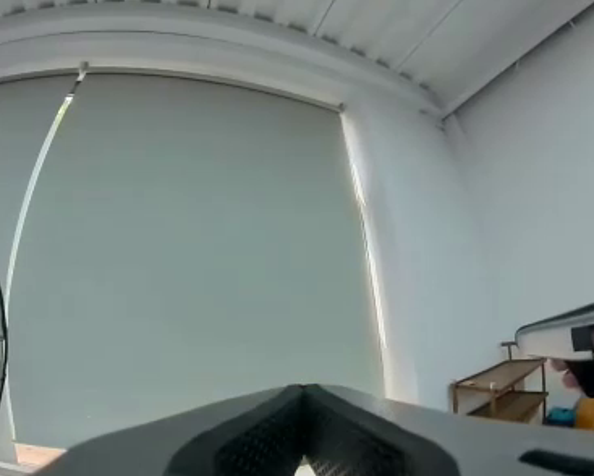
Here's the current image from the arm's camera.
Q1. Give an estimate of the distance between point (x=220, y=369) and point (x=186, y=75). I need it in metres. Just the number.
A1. 1.623

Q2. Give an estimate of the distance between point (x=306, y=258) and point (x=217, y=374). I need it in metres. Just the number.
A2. 0.661

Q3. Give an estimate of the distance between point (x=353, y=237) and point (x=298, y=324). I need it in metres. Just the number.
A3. 0.587

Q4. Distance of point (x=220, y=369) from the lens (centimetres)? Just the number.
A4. 85.6

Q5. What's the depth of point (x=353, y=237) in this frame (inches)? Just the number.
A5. 53.4

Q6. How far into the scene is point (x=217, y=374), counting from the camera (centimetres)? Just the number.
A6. 84.4

